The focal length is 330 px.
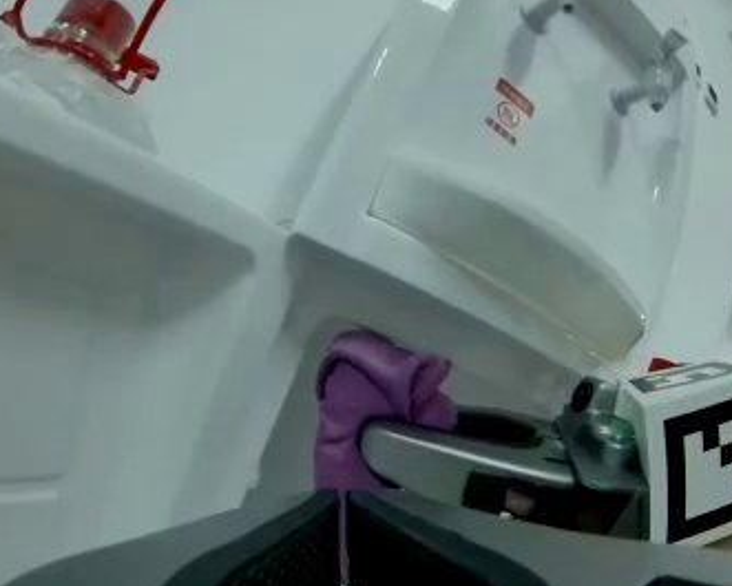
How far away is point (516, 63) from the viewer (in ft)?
0.705

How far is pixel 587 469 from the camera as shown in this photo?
11.2 cm

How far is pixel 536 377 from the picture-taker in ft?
0.817

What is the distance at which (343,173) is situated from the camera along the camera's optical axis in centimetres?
15.8

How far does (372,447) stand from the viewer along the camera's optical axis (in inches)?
6.15

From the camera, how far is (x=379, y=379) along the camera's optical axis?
164mm

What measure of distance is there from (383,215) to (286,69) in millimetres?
273

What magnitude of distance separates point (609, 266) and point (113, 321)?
252 millimetres

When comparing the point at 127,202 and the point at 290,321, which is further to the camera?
the point at 290,321

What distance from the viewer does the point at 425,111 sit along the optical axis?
187 millimetres

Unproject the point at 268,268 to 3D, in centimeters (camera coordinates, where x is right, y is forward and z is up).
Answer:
(-4.7, 15.6, 1.2)

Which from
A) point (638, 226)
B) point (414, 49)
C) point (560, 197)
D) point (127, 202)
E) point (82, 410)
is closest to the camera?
point (127, 202)

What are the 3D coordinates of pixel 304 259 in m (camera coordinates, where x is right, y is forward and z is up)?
(-0.032, 0.173, 0.018)

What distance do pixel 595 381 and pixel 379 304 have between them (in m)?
0.130

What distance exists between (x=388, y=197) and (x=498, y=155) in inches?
4.05

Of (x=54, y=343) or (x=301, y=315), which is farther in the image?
(x=301, y=315)

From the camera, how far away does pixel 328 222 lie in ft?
0.515

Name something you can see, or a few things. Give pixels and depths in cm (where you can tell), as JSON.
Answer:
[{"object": "cloth", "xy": [366, 396], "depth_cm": 16.7}, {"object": "red-capped bottle", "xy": [91, 5]}]
